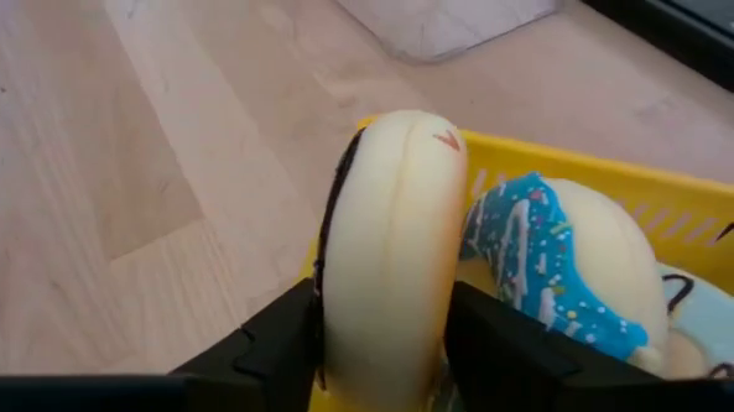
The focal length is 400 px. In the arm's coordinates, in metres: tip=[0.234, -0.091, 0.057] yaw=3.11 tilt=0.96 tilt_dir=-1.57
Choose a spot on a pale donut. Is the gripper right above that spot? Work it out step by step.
Pale donut: at (390, 253)
Going straight down, the gripper lands at: (378, 293)
Error right in the image ≈ 0.001 m
Error up in the image ≈ -0.009 m, ignoring height (the point only appears above the landing spot because of the viewpoint)
Image right, in the arm's axes = (cos(yaw), sin(yaw)) = (cos(3.11), sin(3.11)) = (-1.000, 0.032)
Image up, in the arm's axes = (-sin(yaw), cos(yaw)) = (-0.032, -1.000)
Move = error right × image right + error up × image up = 0.001 × (-1.000, 0.032) + (-0.009) × (-0.032, -1.000) = (-0.001, 0.009) m
Goal = tip + move = (0.234, -0.091) + (-0.001, 0.009) = (0.233, -0.082) m
Length of the move = √((-0.001)² + 0.009²) = 0.009 m
Lined up (within 0.02 m)? 0.009 < 0.02, so yes
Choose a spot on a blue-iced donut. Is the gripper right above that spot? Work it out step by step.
Blue-iced donut: at (561, 267)
Going straight down, the gripper lands at: (378, 293)
Error right in the image ≈ 0.038 m
Error up in the image ≈ -0.007 m, ignoring height (the point only appears above the landing spot because of the viewpoint)
Image right, in the arm's axes = (cos(yaw), sin(yaw)) = (cos(3.11), sin(3.11)) = (-1.000, 0.032)
Image up, in the arm's axes = (-sin(yaw), cos(yaw)) = (-0.032, -1.000)
Move = error right × image right + error up × image up = 0.038 × (-1.000, 0.032) + (-0.007) × (-0.032, -1.000) = (-0.038, 0.008) m
Goal = tip + move = (0.234, -0.091) + (-0.038, 0.008) = (0.196, -0.083) m
Length of the move = √((-0.038)² + 0.008²) = 0.039 m
Lined up (within 0.02 m)? 0.039 ≥ 0.02, so no
